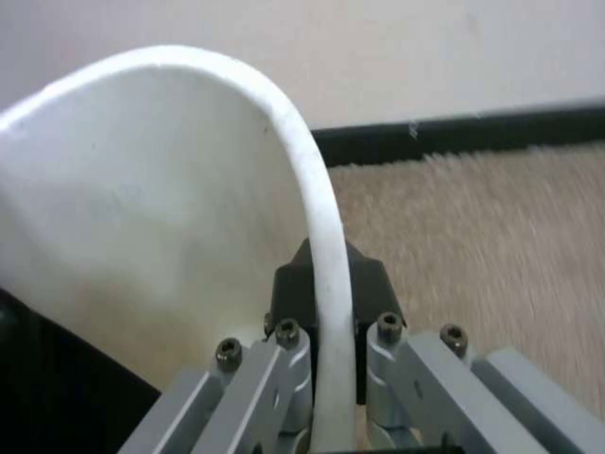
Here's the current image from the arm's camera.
**Estimate the distance from the camera to the spot at [382, 171].**
About 45.1 cm.

**Which would the camera see as farther away: the spot at [447, 34] or the spot at [368, 221]?**
The spot at [368, 221] sits farther back.

**Which of the spot at [539, 246] or the spot at [515, 130] is the shorter distance from the camera?**
I'd say the spot at [539, 246].

**Where along the depth axis is the spot at [459, 283], counting from the camera?**
Approximately 35.9 cm.

